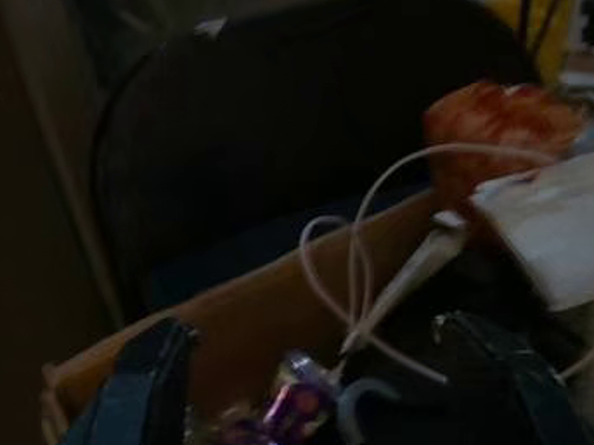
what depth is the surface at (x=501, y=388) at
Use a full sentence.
From where the picture was taken, the surface at (x=501, y=388) is about 9.0 centimetres away.
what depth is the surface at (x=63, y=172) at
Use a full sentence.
From where the picture was taken, the surface at (x=63, y=172) is about 72.9 centimetres away.
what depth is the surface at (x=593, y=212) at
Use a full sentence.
From where the picture was taken, the surface at (x=593, y=212) is about 46.8 centimetres away.
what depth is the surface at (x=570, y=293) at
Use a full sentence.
From where the picture was taken, the surface at (x=570, y=293) is about 42.7 centimetres away.
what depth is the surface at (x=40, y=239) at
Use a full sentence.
From where the picture was taken, the surface at (x=40, y=239) is about 76.2 centimetres away.
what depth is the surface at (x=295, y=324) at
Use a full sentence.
From where the picture was taken, the surface at (x=295, y=324) is about 53.0 centimetres away.
